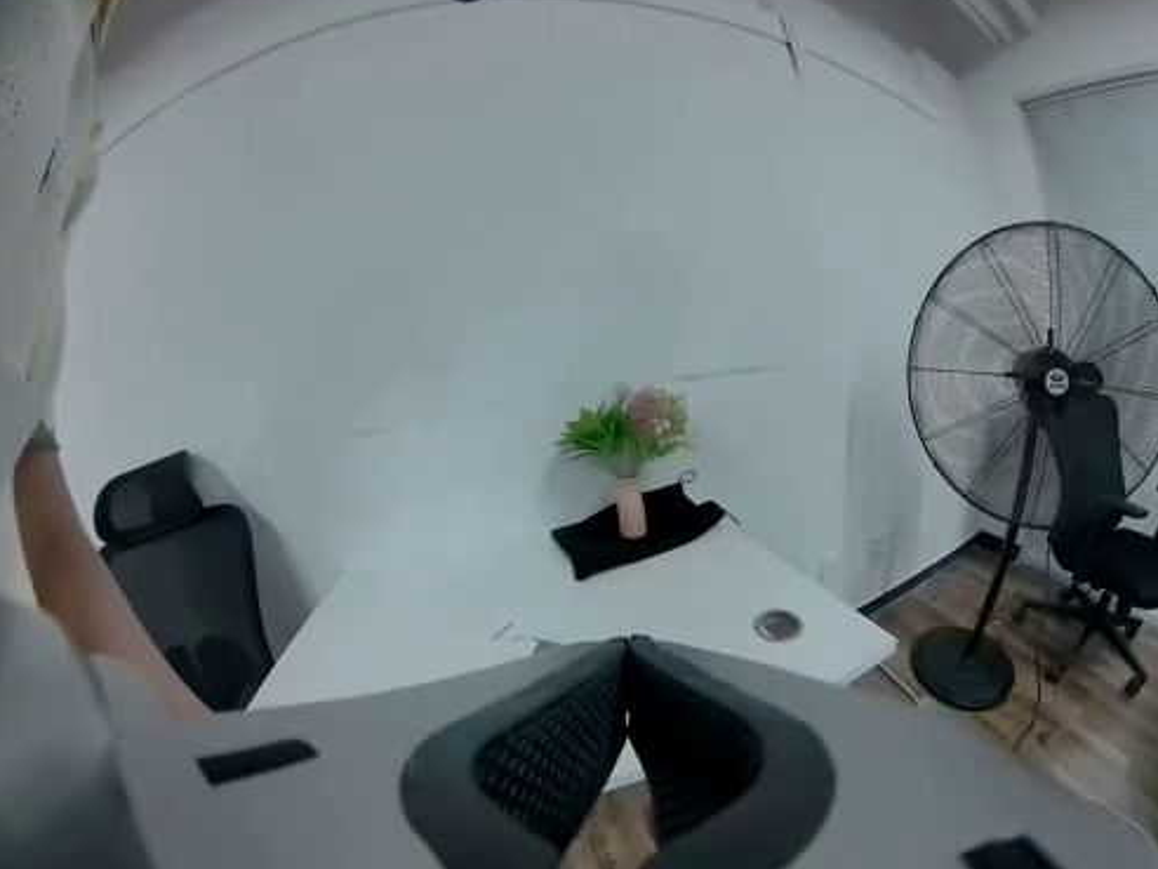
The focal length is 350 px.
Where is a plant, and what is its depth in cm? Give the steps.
Pixel: (631, 429)
Endpoints: (580, 458), (683, 400)
Size in pixels = √((683 − 580)² + (458 − 400)²) = 118 px
Physical size ≈ 23.1 cm
Distance = focal length × physical size ÷ size in pixels = 350 × 23.1 ÷ 118 = 68.5 cm
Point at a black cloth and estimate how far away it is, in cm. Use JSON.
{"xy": [591, 542], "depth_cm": 70.1}
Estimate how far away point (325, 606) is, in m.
0.557
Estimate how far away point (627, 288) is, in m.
0.734
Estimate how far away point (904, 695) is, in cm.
91.4
